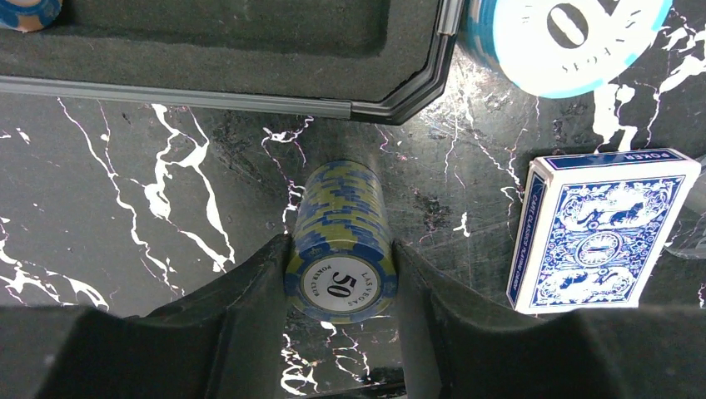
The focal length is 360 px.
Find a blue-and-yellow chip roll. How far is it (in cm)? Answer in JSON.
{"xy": [341, 241], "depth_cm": 11.7}
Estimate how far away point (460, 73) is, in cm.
15.2
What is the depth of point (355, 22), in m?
0.112
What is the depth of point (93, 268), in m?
0.207
